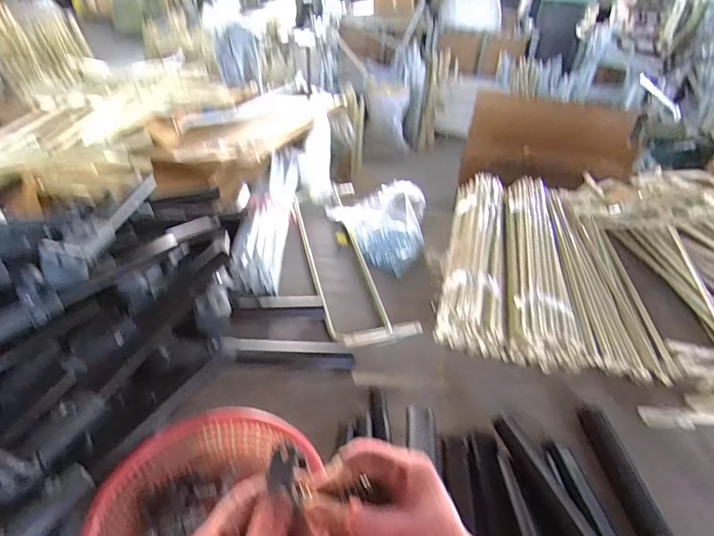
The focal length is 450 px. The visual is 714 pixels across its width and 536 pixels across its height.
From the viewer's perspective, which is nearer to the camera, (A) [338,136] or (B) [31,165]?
(B) [31,165]

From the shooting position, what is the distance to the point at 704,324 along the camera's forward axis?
3.337 feet

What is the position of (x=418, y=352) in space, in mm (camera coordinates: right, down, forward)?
(129, 177, 932)

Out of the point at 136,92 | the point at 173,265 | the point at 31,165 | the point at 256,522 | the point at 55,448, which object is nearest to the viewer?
the point at 256,522

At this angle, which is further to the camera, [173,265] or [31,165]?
[31,165]

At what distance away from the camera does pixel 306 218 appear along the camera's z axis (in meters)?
1.305

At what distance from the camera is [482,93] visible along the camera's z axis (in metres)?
2.673

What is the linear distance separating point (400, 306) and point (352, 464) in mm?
770

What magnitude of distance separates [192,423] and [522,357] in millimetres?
636

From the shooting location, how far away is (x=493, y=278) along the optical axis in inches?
40.32

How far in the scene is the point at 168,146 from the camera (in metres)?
1.471

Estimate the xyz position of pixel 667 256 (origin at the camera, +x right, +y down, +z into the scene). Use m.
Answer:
(0.826, -0.031, 1.179)

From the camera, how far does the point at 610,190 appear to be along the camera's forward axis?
145.8cm

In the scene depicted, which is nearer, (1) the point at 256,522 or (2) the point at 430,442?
(1) the point at 256,522

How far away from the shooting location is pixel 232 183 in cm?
134.6

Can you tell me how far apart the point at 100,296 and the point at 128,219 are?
0.218m

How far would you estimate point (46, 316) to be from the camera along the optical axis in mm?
765

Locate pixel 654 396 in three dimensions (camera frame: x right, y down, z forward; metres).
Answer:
(0.564, 0.243, 0.842)

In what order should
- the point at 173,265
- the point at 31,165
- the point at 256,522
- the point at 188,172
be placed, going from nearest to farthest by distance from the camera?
the point at 256,522, the point at 173,265, the point at 31,165, the point at 188,172

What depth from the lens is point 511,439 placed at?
0.724 m

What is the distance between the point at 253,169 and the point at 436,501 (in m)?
1.200

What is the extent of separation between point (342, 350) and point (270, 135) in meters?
0.975

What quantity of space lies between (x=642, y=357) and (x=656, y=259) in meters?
0.412
